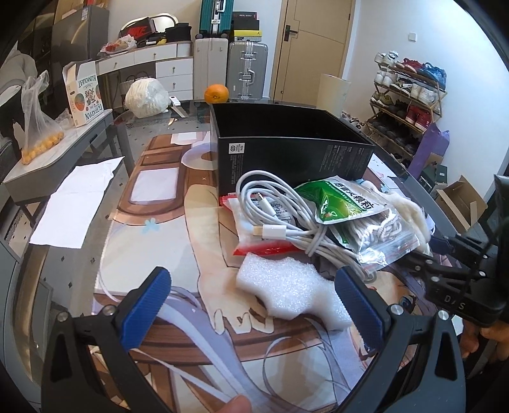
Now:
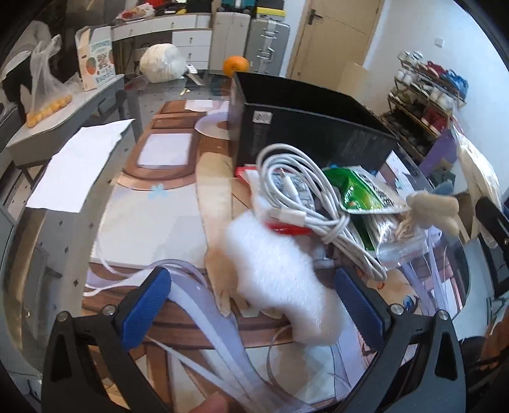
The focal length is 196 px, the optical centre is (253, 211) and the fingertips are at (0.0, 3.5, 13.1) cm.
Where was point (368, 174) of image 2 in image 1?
[346, 181]
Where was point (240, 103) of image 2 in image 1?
[216, 136]
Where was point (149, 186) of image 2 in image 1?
[143, 221]
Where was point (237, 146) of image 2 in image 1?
[218, 177]
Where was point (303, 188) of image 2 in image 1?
[280, 208]
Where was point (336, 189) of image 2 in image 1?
[312, 204]
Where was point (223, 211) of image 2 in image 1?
[211, 239]
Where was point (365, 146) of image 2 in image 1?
[342, 158]
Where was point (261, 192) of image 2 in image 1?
[243, 216]
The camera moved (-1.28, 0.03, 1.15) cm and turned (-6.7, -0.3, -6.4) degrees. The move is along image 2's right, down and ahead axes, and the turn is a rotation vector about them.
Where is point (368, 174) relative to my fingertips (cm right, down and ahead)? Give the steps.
Match in image 1: (346, 181)
Lens distortion: too large to triangulate
Estimated depth: about 17.4 cm
Right of the camera: about 11.8 cm
Down from the camera: about -3.8 cm
Offset = (right, down, depth) - fingertips = (11.8, -3.8, 17.4) - (0.0, 3.5, 13.1) = (11.8, -7.3, 4.3) cm
Would closing now pinch that exact spot? no
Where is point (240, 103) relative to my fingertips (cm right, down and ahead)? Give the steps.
Match in image 1: (216, 136)
Lens distortion: large, but it mostly cancels out here
Without the rotation = (216, 136) rotated by (6.7, 0.3, 6.4) degrees = (225, 105)
Shift in x = 225 - 240 = -15 px
Pixels from centre = 225 - 253 = -28 px
Depth = (focal length * move right - pixels from centre * move ahead) / shift = (196 * (-1.28) - (-28) * 1.15) / (-15) = (-250.88 - (-32.2)) / (-15) = -218.68 / (-15) = 14.6 cm
Right of the camera: about -1.1 cm
Down from the camera: about -9.1 cm
Offset = (right, down, depth) - fingertips = (-1.1, -9.1, 14.6) - (0.0, 3.5, 13.1) = (-1.1, -12.6, 1.5) cm
Would closing now pinch that exact spot? no
